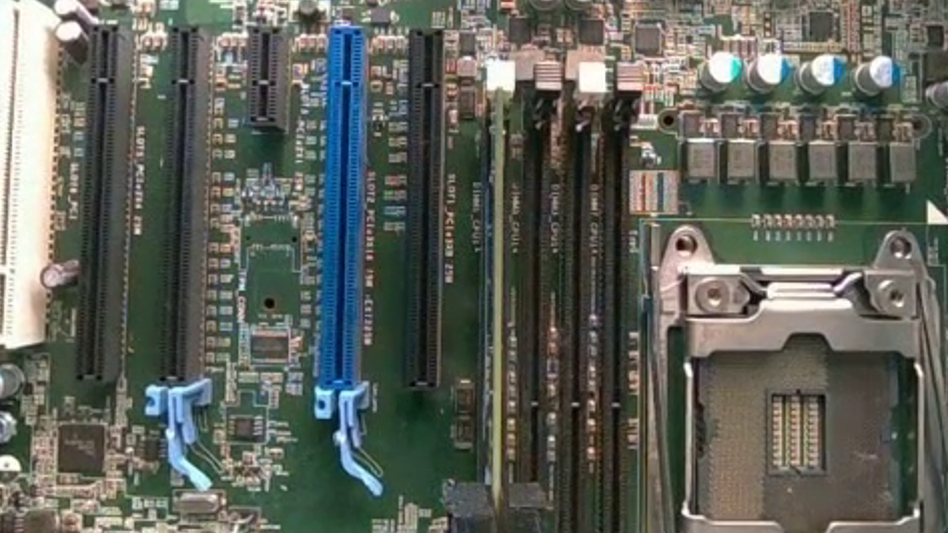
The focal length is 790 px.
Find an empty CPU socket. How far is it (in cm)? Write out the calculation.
Position in the image: (794, 413)
Edge pixels: (684, 415), (924, 415)
Span in pixels = 924 − 684 = 240 px
True span ≈ 6.2 cm
Distance = focal length × true span ÷ span in pixels = 790 × 6.2 ÷ 240 = 20.4 cm
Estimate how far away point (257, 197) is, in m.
0.206
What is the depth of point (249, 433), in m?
0.202
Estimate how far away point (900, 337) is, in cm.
19.7
